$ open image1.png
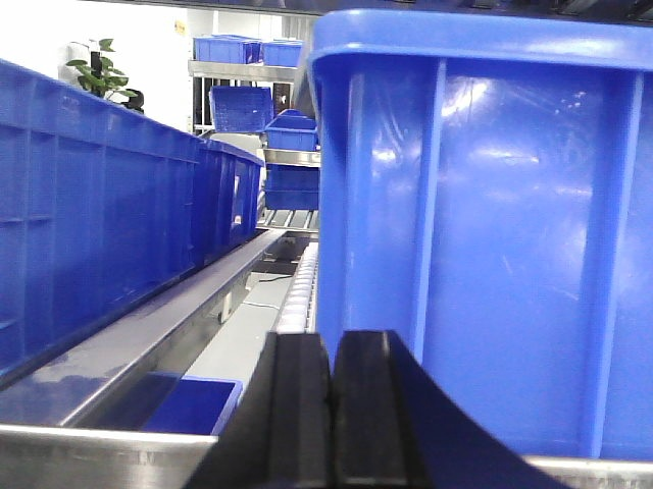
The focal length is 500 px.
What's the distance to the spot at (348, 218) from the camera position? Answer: 19.5cm
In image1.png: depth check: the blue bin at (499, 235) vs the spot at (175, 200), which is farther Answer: the spot at (175, 200)
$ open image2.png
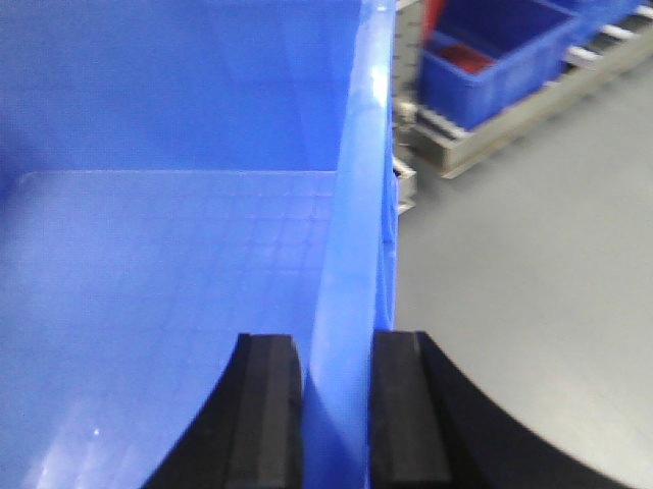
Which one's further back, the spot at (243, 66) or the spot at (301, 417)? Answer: the spot at (243, 66)
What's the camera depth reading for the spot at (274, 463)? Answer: 7.8cm
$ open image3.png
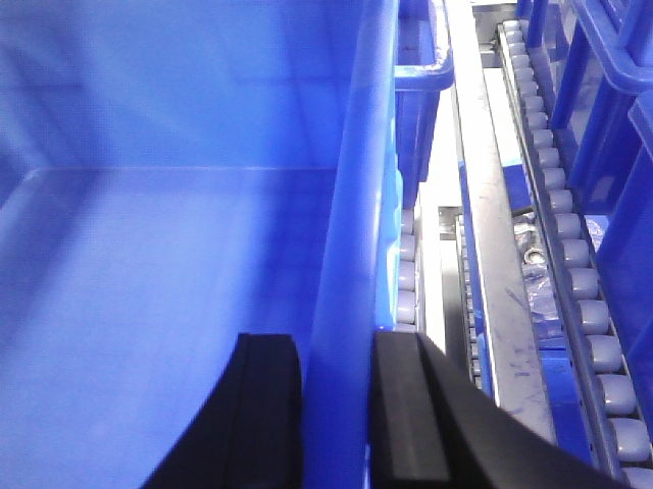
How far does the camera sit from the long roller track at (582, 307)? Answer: 45.4cm
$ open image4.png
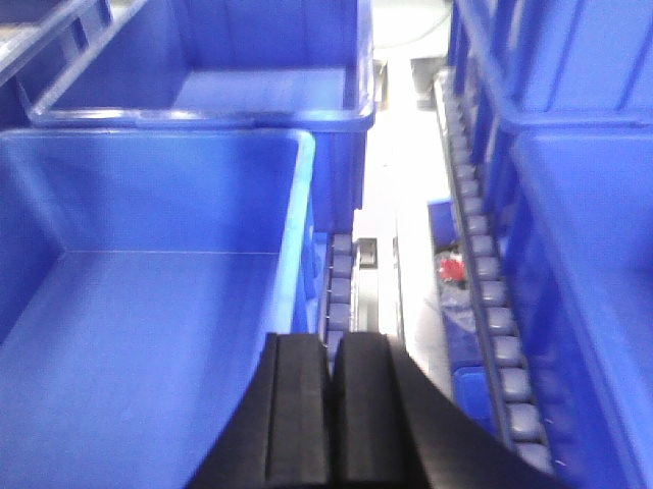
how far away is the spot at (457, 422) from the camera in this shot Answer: 8.4cm
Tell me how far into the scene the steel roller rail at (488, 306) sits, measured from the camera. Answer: 55.0cm
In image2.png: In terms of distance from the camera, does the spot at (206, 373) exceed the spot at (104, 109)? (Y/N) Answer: N
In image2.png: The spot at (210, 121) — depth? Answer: 34.0cm
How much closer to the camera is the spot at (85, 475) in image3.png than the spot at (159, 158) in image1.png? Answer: 21.4cm
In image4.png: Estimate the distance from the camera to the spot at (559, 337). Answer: 39.9cm
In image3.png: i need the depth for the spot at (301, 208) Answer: 37.1cm
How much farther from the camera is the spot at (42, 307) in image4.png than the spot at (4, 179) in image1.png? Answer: 27.9cm
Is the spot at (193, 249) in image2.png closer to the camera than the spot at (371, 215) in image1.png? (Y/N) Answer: N
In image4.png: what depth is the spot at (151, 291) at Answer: 53.8cm
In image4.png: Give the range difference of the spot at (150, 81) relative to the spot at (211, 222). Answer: 20.2cm
